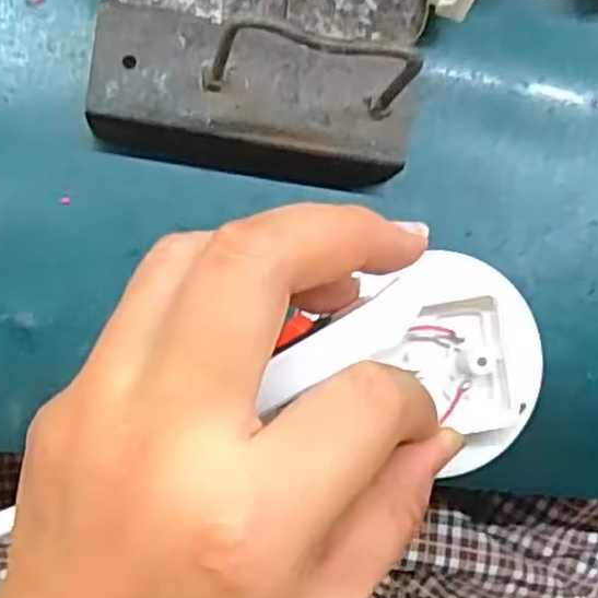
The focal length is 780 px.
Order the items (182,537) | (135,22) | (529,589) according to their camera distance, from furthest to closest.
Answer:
(529,589), (135,22), (182,537)

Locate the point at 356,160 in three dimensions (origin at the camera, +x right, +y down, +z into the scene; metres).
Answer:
(0.020, -0.048, 0.276)

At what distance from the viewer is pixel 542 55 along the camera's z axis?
12.13 inches

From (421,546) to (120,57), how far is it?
0.747ft

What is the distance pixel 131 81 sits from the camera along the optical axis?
0.863 ft

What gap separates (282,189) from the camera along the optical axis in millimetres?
294

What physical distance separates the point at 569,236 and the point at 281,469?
0.649 ft

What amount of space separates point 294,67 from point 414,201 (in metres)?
0.069

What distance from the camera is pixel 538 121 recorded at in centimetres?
30.7

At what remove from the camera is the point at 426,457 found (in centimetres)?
19.7

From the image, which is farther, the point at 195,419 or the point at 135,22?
the point at 135,22

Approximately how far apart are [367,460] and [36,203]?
17.2 centimetres

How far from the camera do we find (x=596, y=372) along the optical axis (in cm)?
30.5

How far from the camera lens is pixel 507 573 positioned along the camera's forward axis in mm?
334

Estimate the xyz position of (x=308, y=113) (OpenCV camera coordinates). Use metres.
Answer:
(0.003, -0.063, 0.273)

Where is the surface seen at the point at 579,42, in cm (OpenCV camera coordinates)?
(10.8, -9.9, 31.2)

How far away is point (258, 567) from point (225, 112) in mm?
168

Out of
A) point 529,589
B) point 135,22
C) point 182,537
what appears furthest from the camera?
point 529,589

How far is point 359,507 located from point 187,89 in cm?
15.3

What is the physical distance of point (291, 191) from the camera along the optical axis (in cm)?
29.5

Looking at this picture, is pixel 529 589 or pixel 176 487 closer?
pixel 176 487

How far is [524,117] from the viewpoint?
0.307 metres
